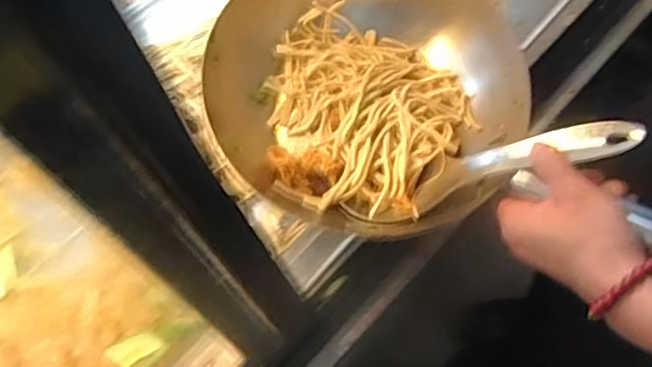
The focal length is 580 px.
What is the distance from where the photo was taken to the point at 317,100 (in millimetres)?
495

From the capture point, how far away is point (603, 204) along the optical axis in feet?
1.155

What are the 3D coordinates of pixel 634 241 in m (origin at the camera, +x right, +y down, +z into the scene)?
(0.192, 0.036, 0.345)

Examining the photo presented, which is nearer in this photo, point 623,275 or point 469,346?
point 623,275

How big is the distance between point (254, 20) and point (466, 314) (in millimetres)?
920

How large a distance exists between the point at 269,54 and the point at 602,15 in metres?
0.403

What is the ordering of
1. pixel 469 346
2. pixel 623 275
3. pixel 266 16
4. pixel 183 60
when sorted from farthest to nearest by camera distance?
pixel 469 346, pixel 183 60, pixel 266 16, pixel 623 275

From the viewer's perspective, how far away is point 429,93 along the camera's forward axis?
0.492m

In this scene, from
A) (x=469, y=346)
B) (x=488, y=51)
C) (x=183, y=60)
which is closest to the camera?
(x=488, y=51)

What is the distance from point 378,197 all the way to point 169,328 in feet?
0.688

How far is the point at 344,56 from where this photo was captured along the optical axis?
1.691ft

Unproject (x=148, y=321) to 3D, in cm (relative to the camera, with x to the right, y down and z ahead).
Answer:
(-14.8, 11.7, 50.2)

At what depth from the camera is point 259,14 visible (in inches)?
18.77

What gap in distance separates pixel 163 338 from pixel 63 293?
0.334ft

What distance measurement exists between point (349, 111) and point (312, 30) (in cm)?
8.8

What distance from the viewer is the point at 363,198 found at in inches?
18.53

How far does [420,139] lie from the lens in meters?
0.466

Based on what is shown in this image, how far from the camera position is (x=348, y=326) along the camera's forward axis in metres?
0.524

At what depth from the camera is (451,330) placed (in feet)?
3.983

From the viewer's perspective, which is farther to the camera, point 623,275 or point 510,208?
point 510,208

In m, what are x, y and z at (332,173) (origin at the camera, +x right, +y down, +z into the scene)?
(0.006, -0.008, 0.468)

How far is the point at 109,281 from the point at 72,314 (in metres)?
0.039

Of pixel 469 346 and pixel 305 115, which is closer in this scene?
pixel 305 115
